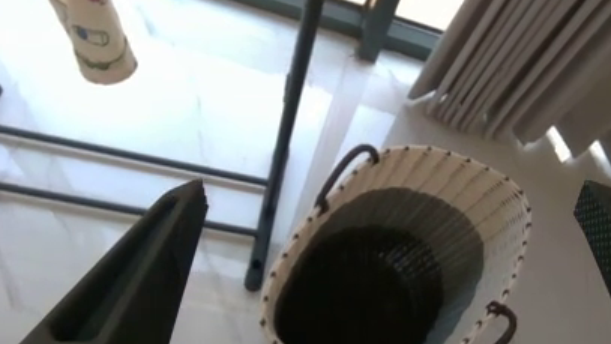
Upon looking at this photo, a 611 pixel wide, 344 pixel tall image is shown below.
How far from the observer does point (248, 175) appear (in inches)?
47.74

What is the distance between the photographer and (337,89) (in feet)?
4.46

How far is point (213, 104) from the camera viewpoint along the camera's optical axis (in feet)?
4.20

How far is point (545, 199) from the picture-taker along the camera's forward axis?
4.361 ft

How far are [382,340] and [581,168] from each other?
84.7 cm

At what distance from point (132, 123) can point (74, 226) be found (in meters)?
0.28

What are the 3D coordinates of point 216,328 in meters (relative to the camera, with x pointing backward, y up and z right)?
(-1.051, -0.339, -0.190)

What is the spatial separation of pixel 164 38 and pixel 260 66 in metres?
0.26

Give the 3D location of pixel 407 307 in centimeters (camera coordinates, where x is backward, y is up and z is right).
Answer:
(-109.8, -31.6, 24.0)

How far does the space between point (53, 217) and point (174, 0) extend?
2.177 feet

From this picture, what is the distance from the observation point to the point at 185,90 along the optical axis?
1284mm

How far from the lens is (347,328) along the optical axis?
105.8 cm

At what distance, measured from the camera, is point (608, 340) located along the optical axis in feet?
3.83

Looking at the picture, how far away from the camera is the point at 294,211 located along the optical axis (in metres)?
1.20

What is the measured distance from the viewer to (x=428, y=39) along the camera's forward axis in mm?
1428

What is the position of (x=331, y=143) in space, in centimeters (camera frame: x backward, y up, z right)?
(-129.1, 7.5, 7.1)

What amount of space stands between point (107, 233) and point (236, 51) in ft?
1.91

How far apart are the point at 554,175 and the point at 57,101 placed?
4.411ft
